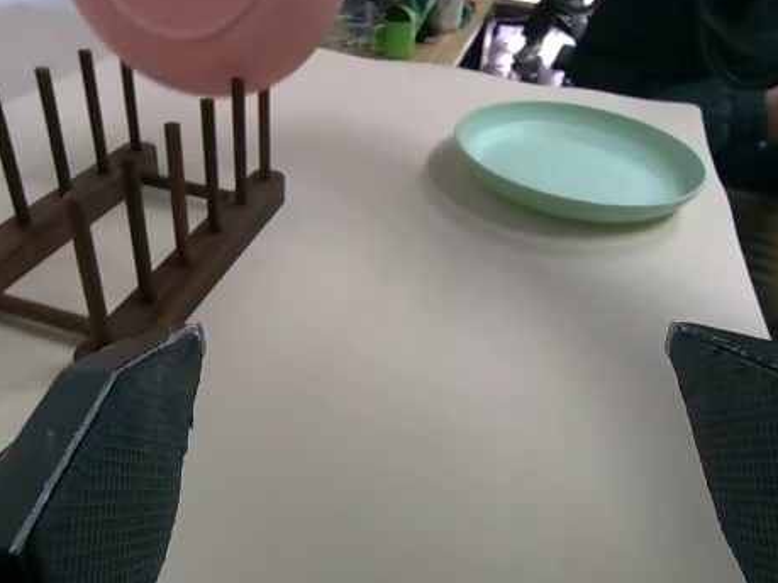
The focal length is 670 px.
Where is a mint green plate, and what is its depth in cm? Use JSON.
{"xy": [568, 160], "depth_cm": 54.6}
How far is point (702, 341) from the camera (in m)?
0.090
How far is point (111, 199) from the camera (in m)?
0.436
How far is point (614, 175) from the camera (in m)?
0.529
